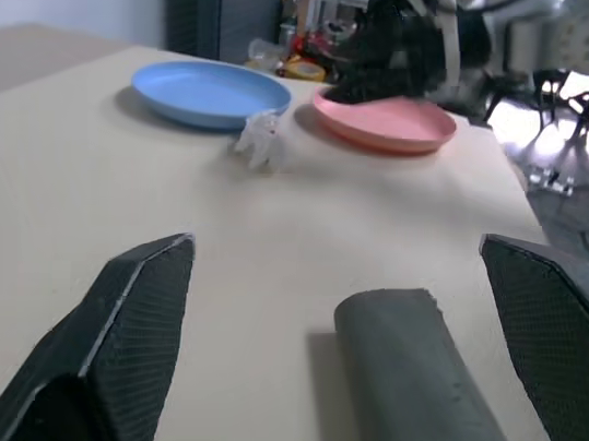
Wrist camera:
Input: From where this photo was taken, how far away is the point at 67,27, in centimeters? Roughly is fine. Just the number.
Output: 84
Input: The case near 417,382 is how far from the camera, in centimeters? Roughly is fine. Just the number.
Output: 20
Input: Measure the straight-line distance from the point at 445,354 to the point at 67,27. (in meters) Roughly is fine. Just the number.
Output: 0.94
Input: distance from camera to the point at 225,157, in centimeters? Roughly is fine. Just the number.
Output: 43
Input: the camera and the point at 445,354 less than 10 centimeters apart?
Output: nope
